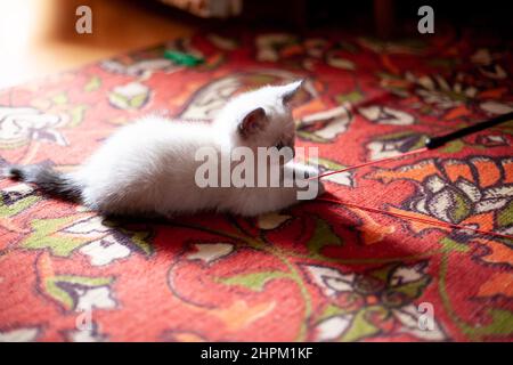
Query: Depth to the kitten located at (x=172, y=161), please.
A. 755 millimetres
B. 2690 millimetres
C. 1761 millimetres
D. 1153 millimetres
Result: A.
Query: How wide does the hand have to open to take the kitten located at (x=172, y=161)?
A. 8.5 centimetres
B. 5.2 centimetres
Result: A.
